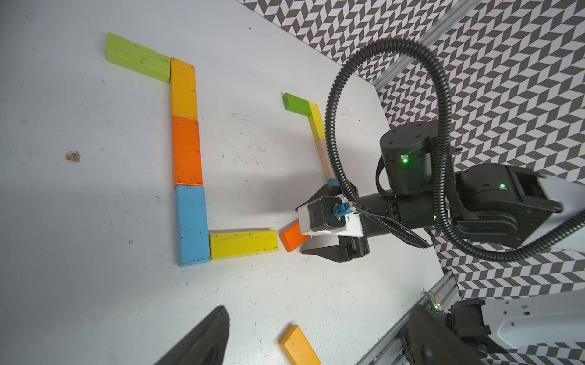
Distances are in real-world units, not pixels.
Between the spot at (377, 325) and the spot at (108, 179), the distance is 457 mm.
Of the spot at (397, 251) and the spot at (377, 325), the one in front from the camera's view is the spot at (377, 325).
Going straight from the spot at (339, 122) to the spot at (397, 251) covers 351 mm.
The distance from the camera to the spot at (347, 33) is 613 mm.
